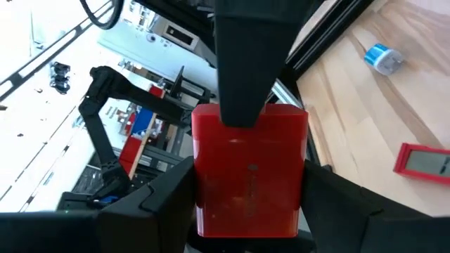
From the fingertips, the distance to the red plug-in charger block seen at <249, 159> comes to 0.8 inches.
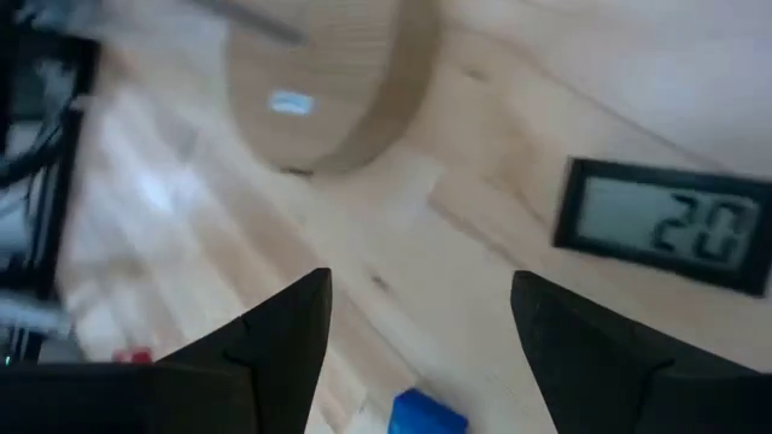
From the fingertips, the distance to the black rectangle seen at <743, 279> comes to 3.9 inches.
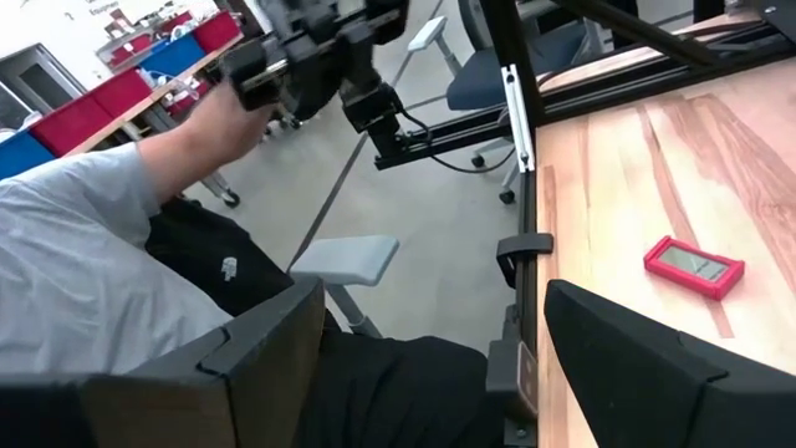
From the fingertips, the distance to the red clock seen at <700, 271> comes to 12.9 inches.
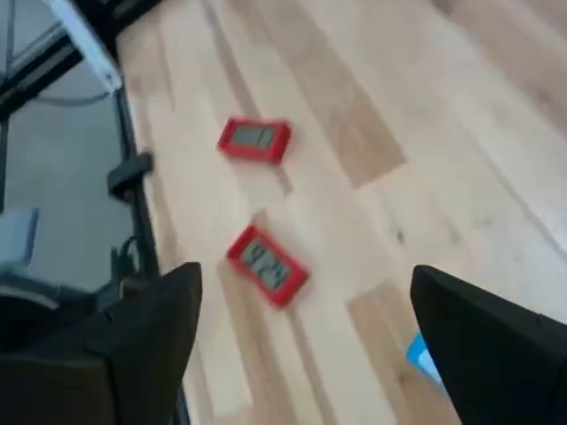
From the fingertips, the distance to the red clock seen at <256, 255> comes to 7.6 inches.
